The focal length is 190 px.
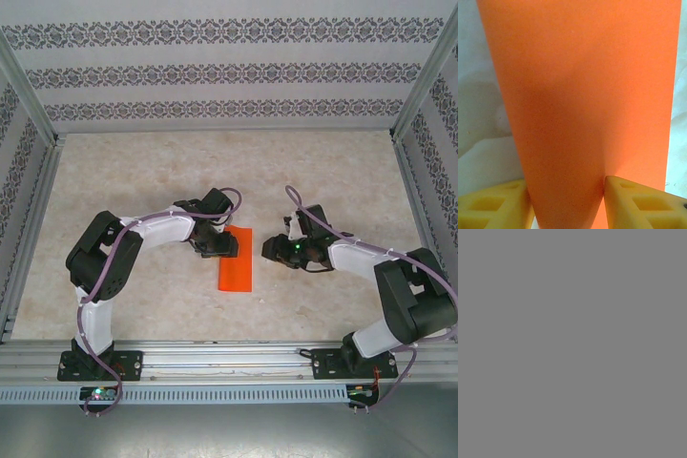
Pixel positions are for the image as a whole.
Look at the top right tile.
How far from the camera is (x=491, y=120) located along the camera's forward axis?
72 millimetres

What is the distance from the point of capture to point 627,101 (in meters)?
0.092

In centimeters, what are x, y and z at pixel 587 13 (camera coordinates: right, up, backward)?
(0.6, 3.8, -7.1)

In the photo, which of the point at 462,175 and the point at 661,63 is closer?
the point at 462,175

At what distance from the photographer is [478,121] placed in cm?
7.0

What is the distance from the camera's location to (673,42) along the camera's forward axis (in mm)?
95

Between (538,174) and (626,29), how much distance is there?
72 millimetres

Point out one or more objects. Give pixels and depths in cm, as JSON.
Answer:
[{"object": "paper", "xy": [575, 95], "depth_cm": 7.8}]

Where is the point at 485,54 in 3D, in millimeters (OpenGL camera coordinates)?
(-30, 21, -64)

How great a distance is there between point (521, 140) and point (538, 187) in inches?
0.93

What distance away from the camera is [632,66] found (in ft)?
0.287

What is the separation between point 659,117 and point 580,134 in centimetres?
5.1

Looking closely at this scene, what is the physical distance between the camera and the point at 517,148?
0.076 m

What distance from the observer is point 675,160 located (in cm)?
12.7

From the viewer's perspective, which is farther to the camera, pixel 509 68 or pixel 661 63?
pixel 661 63

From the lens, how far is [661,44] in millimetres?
92

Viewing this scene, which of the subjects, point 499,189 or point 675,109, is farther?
point 675,109

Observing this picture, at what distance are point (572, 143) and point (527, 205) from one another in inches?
1.37
